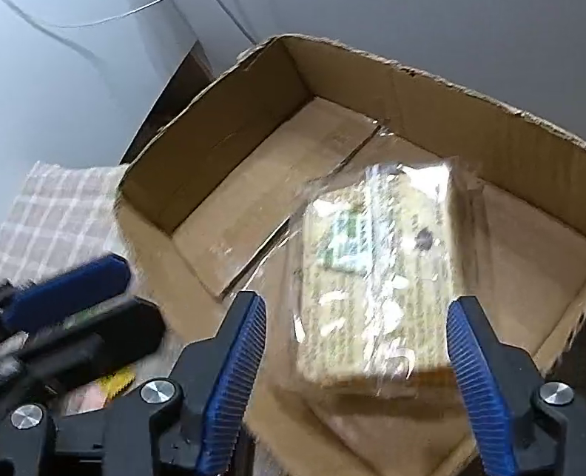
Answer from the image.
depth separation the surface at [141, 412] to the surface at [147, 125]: 78.6 cm
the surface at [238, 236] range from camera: 29.1 cm
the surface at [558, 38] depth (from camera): 50.3 cm
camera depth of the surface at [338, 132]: 29.8 cm
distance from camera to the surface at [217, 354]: 9.4 cm
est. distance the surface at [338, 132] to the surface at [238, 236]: 9.5 cm
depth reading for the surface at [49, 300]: 16.2 cm
